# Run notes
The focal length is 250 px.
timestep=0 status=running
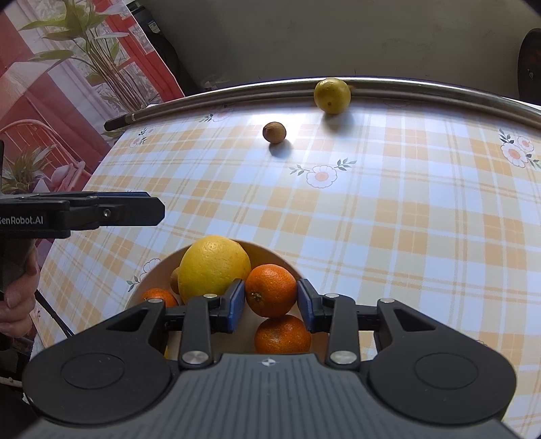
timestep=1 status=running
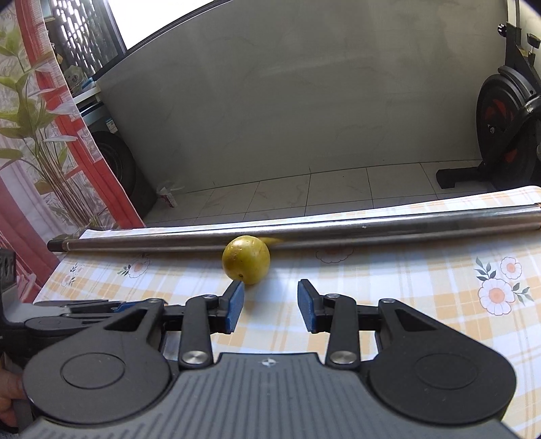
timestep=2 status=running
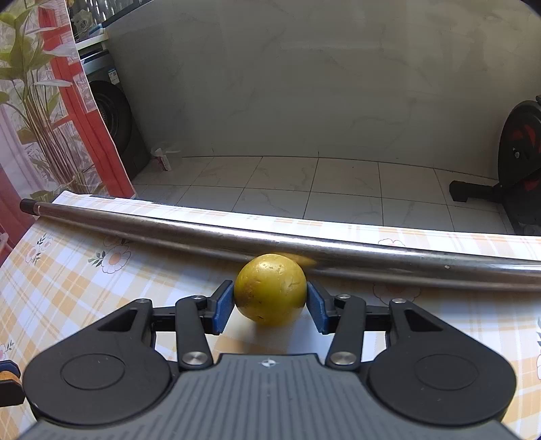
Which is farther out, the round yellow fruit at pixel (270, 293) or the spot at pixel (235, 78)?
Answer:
The spot at pixel (235, 78).
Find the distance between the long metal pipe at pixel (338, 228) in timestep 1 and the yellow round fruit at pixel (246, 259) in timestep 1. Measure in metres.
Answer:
0.09 meters.
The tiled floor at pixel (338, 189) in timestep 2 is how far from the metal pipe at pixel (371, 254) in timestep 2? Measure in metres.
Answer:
0.90 meters.
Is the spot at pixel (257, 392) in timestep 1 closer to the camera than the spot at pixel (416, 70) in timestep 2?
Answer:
Yes.
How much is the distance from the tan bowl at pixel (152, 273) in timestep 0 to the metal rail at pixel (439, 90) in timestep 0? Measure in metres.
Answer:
0.39 meters.
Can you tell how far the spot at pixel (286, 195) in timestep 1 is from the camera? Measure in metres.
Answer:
1.24 meters.
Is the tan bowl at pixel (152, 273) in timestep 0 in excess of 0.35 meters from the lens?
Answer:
No.
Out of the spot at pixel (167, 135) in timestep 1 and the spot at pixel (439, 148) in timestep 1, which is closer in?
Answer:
The spot at pixel (439, 148) in timestep 1.
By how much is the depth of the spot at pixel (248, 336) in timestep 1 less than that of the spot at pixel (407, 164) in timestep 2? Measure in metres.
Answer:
0.86 meters.
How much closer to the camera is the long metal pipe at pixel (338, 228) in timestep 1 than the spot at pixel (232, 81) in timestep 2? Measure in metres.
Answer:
0.81 meters.
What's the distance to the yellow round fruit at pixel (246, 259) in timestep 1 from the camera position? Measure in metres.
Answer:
0.23 meters.
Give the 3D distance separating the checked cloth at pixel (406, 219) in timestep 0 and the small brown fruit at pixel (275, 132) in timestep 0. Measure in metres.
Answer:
0.17 meters.
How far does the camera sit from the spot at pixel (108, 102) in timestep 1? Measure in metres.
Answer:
1.24 meters.
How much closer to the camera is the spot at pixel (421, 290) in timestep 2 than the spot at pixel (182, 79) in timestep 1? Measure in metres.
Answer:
0.94 meters.
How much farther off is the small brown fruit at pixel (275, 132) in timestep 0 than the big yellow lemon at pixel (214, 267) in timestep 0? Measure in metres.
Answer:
0.12 meters.
